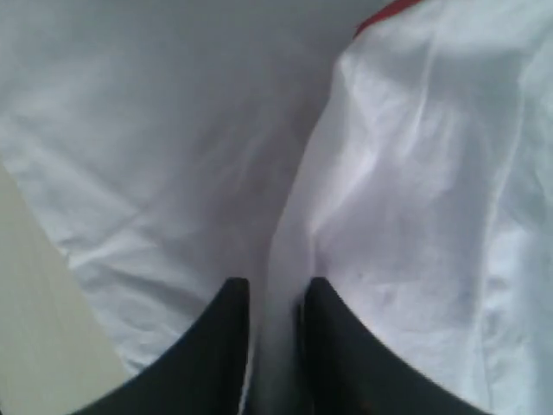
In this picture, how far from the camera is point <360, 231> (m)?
Around 0.174 m
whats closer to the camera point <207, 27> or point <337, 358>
Point <337, 358>
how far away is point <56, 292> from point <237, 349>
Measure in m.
Around 0.108 m
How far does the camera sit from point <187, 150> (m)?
Around 0.171 m
